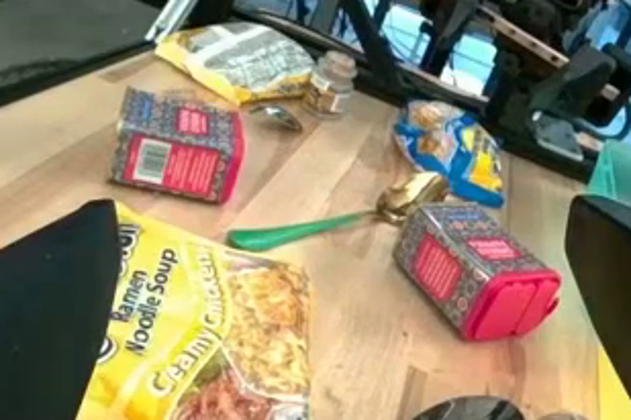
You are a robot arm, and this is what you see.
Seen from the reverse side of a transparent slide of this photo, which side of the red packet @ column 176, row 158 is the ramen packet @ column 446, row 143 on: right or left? left
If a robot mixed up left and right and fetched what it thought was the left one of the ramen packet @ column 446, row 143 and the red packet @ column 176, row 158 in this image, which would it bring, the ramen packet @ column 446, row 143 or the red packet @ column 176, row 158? the ramen packet
